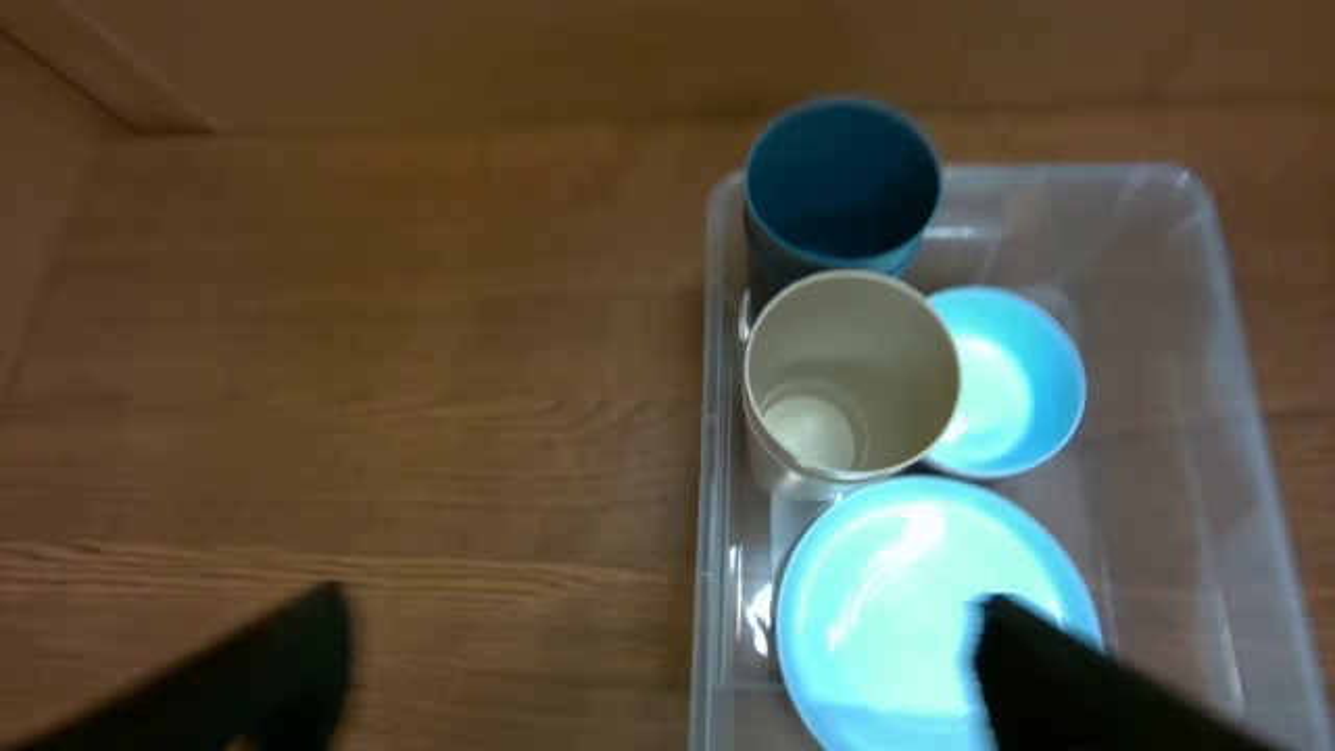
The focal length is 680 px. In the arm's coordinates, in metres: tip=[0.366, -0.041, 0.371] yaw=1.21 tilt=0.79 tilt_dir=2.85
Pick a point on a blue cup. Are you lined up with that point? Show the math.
Blue cup: pixel (841, 163)
Where the gripper would land if it went straight down: (703, 615)
Gap right in the image ~ 0.074 m
Gap up in the image ~ 0.223 m
Image right, in the arm's axes = (cos(yaw), sin(yaw)) = (cos(1.21), sin(1.21)) = (0.353, 0.936)
Image up, in the arm's axes = (-sin(yaw), cos(yaw)) = (-0.936, 0.353)
Move = gap right * image right + gap up * image up = 0.074 * (0.353, 0.936) + 0.223 * (-0.936, 0.353) = (-0.183, 0.148) m
Target = tip + move = (0.366, -0.041) + (-0.183, 0.148) = (0.183, 0.107) m
Distance to move = sqrt((-0.183)**2 + 0.148**2) = 0.235 m
Lined up (within 0.02 m)? 0.235 >= 0.02, so no
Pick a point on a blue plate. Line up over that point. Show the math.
Blue plate: pixel (1023, 368)
Where the gripper would land if it went straight down: (703, 615)
Gap right in the image ~ 0.212 m
Gap up in the image ~ 0.156 m
Image right, in the arm's axes = (cos(yaw), sin(yaw)) = (cos(1.21), sin(1.21)) = (0.353, 0.936)
Image up, in the arm's axes = (-sin(yaw), cos(yaw)) = (-0.936, 0.353)
Move = gap right * image right + gap up * image up = 0.212 * (0.353, 0.936) + 0.156 * (-0.936, 0.353) = (-0.071, 0.254) m
Target = tip + move = (0.366, -0.041) + (-0.071, 0.254) = (0.295, 0.213) m
Distance to move = sqrt((-0.071)**2 + 0.254**2) = 0.264 m
Lined up before the move (within 0.02 m)? 0.264 >= 0.02, so no
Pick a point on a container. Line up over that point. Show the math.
Container: pixel (1096, 238)
Where the gripper would land if it went straight down: (703, 615)
Gap right in the image ~ 0.251 m
Gap up in the image ~ 0.227 m
Image right, in the arm's axes = (cos(yaw), sin(yaw)) = (cos(1.21), sin(1.21)) = (0.353, 0.936)
Image up, in the arm's axes = (-sin(yaw), cos(yaw)) = (-0.936, 0.353)
Move = gap right * image right + gap up * image up = 0.251 * (0.353, 0.936) + 0.227 * (-0.936, 0.353) = (-0.124, 0.315) m
Target = tip + move = (0.366, -0.041) + (-0.124, 0.315) = (0.242, 0.274) m
Distance to move = sqrt((-0.124)**2 + 0.315**2) = 0.339 m
Lined up before the move (within 0.02 m)? 0.339 >= 0.02, so no
